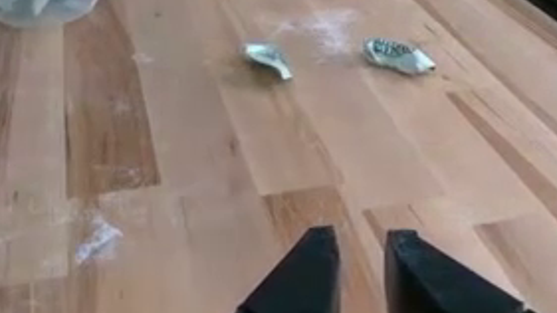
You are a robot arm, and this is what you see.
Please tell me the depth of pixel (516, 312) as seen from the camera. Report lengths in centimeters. About 7.4cm.
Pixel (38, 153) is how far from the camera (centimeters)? Approximately 32.9cm.
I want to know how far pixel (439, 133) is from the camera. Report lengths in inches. Close to 14.1in.
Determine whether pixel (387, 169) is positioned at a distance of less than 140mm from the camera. no
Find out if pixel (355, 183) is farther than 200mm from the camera yes
